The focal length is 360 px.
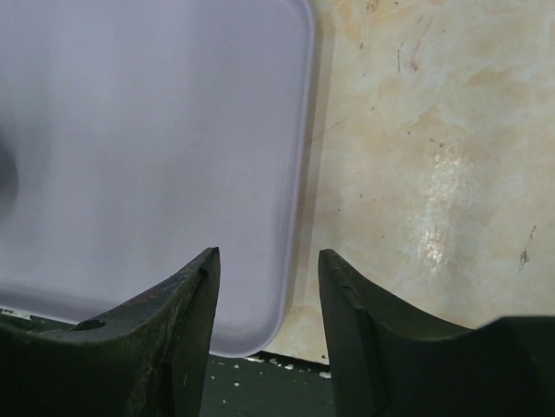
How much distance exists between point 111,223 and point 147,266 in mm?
38

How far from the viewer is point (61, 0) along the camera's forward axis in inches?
8.96

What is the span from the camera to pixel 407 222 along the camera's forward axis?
0.664 ft

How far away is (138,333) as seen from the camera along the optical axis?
0.07m

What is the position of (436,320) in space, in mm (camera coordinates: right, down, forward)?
(35, 25, 80)

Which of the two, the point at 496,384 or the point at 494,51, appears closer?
the point at 496,384

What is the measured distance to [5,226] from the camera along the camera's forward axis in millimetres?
257

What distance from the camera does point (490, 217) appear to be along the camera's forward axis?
19.3 cm

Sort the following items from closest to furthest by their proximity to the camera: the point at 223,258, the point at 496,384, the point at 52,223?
the point at 496,384 < the point at 223,258 < the point at 52,223

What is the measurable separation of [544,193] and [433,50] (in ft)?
0.31

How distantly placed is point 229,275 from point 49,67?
180mm

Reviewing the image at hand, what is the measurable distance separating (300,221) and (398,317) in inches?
5.33

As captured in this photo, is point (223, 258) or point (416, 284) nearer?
point (416, 284)

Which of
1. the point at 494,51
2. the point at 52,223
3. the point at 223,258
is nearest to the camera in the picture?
the point at 494,51

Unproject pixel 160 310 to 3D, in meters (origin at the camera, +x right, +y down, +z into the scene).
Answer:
(-0.028, 0.024, 0.086)

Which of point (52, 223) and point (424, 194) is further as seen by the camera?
point (52, 223)

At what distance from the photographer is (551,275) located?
0.19 meters

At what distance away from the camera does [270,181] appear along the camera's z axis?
214 millimetres

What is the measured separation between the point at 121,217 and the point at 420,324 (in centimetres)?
21.0

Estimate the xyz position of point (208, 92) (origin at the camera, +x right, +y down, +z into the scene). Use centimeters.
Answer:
(-4.1, -6.9, 21.5)

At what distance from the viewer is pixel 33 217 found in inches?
9.89

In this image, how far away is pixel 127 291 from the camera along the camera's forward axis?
9.53 inches

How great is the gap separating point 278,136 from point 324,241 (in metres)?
0.07
